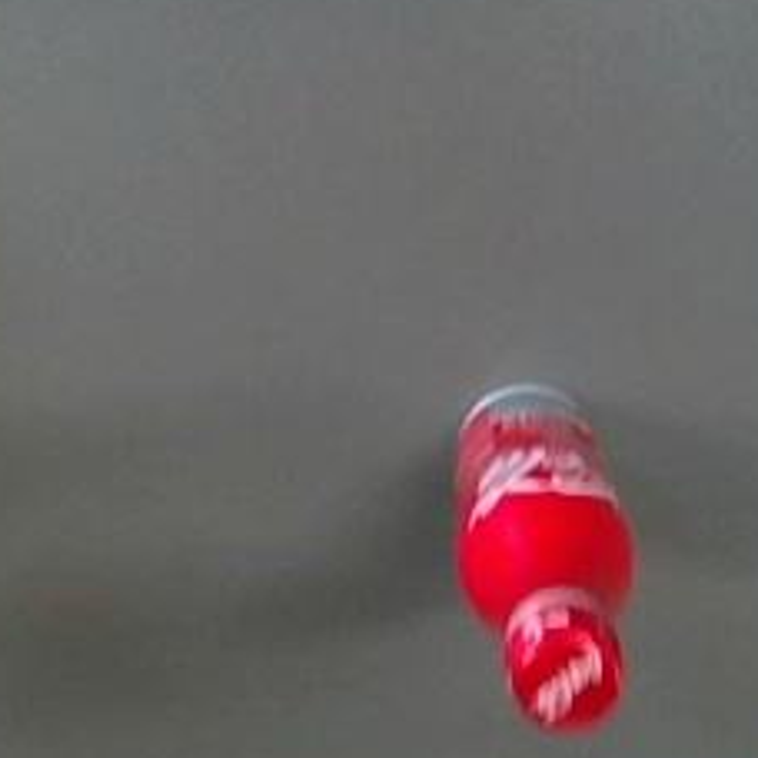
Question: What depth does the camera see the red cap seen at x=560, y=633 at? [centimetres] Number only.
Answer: 30.2

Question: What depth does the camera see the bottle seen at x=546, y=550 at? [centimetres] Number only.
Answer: 32.9

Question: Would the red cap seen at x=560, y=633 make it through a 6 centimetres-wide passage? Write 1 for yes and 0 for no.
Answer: 1

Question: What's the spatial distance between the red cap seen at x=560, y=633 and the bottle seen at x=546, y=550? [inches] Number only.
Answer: 1.2

